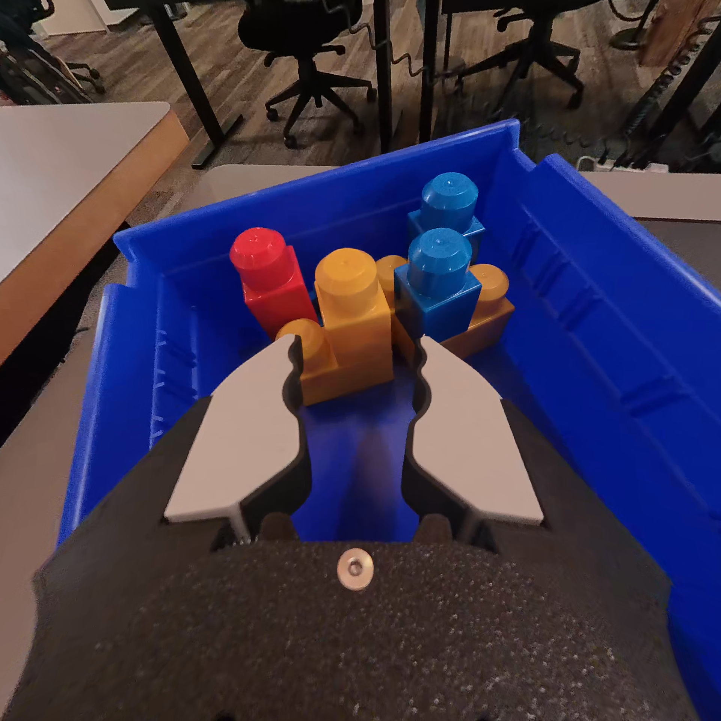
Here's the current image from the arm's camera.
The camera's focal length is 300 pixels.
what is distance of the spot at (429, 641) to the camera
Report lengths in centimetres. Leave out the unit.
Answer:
4.2
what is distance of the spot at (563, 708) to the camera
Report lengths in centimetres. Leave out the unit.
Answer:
3.7
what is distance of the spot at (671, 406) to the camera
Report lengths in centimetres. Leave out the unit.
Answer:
11.6
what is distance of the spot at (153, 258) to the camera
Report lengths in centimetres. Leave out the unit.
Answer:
16.5
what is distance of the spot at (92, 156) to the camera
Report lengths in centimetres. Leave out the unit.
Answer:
27.7
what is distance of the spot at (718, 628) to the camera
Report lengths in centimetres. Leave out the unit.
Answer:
11.7
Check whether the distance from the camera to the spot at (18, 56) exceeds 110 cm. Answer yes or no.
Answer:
yes
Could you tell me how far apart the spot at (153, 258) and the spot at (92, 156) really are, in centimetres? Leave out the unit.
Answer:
21.7
